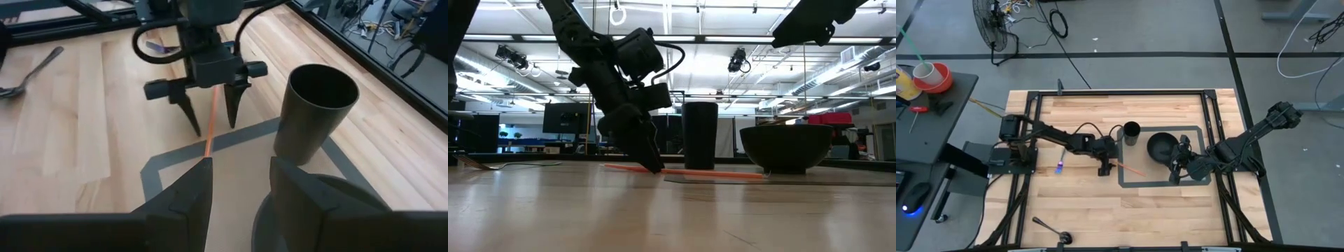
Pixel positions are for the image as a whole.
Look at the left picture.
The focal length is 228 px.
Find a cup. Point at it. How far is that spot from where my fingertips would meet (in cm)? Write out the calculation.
Where the fingertips would meet: pixel (244, 166), depth ~ 10.9 cm
Cup: pixel (316, 111), depth ~ 23.3 cm
Ahead = object depth - fingertip depth = 23.3 - 10.9 = 12.4 cm
Right of the fingertips ~ 8.6 cm
Down from the fingertips ~ -3.5 cm
Total distance = sqrt(ahead**2 + right**2 + down**2) = sqrt(12.4**2 + 8.6**2 + (-3.5)**2) = 15.5 cm
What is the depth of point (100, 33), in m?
0.559
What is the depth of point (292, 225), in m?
0.080
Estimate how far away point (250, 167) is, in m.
0.331
